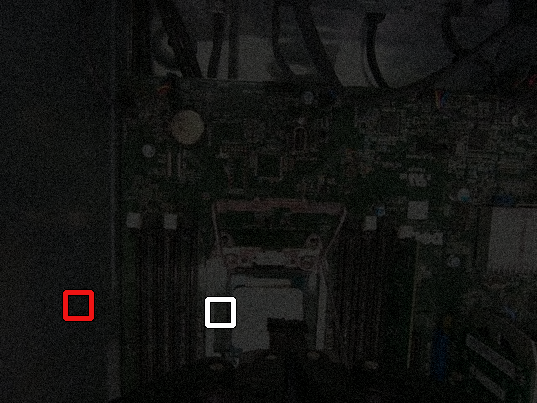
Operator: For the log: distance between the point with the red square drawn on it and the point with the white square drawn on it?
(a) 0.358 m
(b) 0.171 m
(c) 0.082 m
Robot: c
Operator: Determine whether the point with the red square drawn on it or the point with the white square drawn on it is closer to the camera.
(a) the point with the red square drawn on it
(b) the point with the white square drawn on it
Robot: a
